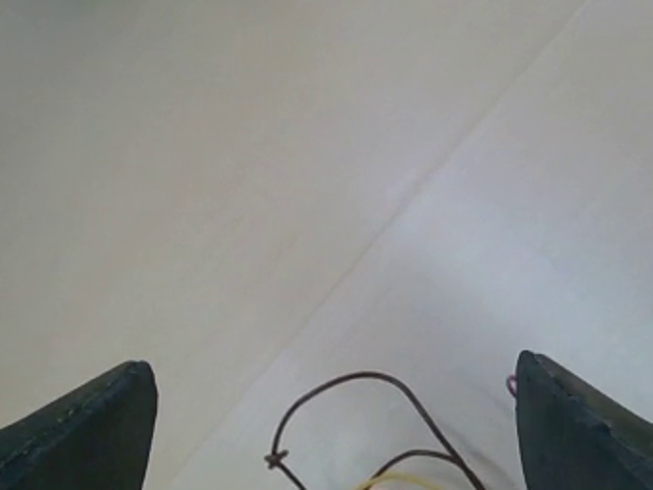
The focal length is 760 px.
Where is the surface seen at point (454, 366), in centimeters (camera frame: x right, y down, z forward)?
(4.3, 4.1, 25.3)

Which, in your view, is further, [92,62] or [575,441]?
[92,62]

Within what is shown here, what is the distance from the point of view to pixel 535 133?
10.54 inches

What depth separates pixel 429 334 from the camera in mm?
261

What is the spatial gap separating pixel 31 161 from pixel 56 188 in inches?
1.16

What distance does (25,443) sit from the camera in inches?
3.93

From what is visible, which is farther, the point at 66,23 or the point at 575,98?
the point at 66,23

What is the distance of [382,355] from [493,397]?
43 millimetres

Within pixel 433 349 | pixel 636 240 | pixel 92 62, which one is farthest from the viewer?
pixel 92 62

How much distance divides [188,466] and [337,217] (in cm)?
11.2

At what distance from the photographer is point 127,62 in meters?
0.389

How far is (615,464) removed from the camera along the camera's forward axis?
89 mm

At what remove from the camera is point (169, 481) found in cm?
29.2

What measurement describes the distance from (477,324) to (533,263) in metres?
0.028

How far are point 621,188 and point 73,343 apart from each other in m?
0.239

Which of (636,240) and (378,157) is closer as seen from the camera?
(636,240)

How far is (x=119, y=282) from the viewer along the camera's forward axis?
34.1 cm

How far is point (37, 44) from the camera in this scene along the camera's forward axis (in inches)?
17.01

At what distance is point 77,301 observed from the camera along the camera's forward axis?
0.350 metres

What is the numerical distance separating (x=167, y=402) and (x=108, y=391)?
189mm

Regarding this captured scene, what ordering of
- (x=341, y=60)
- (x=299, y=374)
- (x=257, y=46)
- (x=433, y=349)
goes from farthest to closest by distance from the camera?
(x=257, y=46) > (x=341, y=60) > (x=299, y=374) > (x=433, y=349)

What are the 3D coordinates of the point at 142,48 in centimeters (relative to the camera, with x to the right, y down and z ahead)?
(-9.2, -9.8, 38.7)

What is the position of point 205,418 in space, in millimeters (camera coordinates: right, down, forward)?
(-47, 67, 294)
